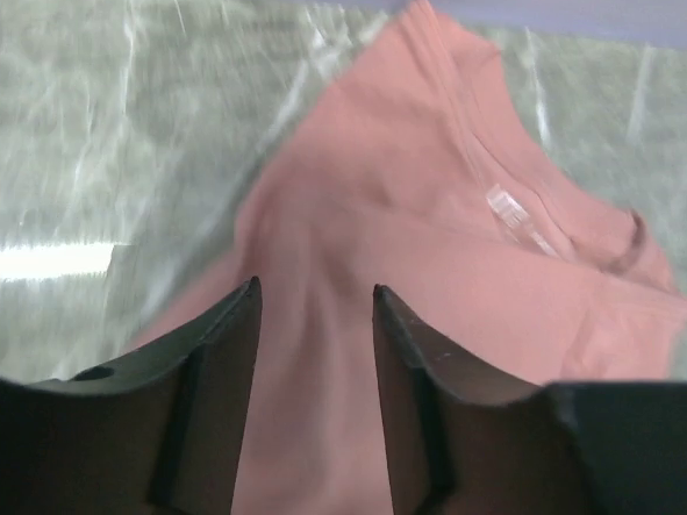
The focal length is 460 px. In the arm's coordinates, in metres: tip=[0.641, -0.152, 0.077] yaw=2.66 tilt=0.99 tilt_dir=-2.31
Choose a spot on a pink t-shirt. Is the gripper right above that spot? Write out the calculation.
Pink t-shirt: pixel (412, 184)
Spot straight below the gripper: (280, 286)
Offset right in the picture ≈ 0.062 m
Offset up in the picture ≈ 0.048 m
Picture right, in the arm's axes = (cos(yaw), sin(yaw)) = (cos(2.66), sin(2.66)) = (-0.886, 0.463)
Picture up, in the arm's axes = (-sin(yaw), cos(yaw)) = (-0.463, -0.886)
Move = offset right × picture right + offset up × picture up = 0.062 × (-0.886, 0.463) + 0.048 × (-0.463, -0.886) = (-0.077, -0.014) m
New position = tip + move = (0.641, -0.152) + (-0.077, -0.014) = (0.564, -0.166) m
Length of the move = √((-0.077)² + (-0.014)²) = 0.078 m
Lined up (within 0.02 m)? 0.078 ≥ 0.02, so no
